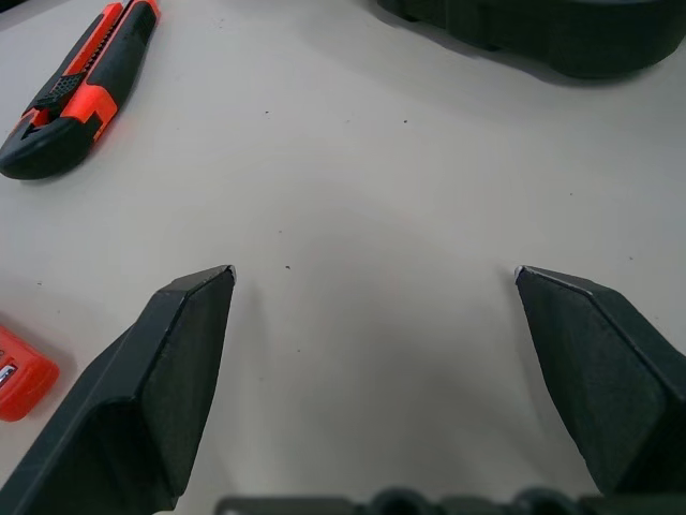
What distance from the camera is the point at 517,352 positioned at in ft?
0.331

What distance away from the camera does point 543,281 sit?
0.292 feet

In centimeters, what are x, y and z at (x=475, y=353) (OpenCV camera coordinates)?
(3.1, 2.2, 10.2)

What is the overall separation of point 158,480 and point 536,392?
3.07 inches

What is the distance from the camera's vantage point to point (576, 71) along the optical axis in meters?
0.140

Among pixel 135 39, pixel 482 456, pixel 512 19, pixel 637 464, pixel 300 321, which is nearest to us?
pixel 637 464

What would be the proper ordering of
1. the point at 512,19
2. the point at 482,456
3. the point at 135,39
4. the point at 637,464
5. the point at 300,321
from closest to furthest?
the point at 637,464
the point at 482,456
the point at 300,321
the point at 512,19
the point at 135,39

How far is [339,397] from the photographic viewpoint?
0.336 feet

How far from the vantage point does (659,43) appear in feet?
0.432

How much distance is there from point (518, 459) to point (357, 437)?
34 mm

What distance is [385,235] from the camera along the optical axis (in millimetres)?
125

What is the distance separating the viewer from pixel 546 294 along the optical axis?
8.8 cm

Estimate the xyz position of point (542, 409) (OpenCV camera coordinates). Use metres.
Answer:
(0.044, 0.033, 0.093)

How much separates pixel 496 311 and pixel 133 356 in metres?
0.082

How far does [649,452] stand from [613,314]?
21 millimetres

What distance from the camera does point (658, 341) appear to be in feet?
0.212

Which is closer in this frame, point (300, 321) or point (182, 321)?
point (182, 321)

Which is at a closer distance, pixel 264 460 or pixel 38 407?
pixel 264 460

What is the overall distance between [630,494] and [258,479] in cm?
7.1

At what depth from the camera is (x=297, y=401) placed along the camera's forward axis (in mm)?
104

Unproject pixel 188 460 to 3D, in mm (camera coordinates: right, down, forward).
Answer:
(-27, 34, 73)

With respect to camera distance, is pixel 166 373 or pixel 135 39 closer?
pixel 166 373
